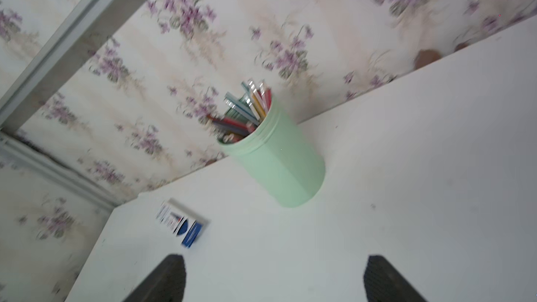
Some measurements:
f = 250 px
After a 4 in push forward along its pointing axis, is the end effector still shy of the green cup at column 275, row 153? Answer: Yes
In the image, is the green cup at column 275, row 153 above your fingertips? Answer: Yes
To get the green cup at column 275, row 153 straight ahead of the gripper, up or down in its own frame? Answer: Down
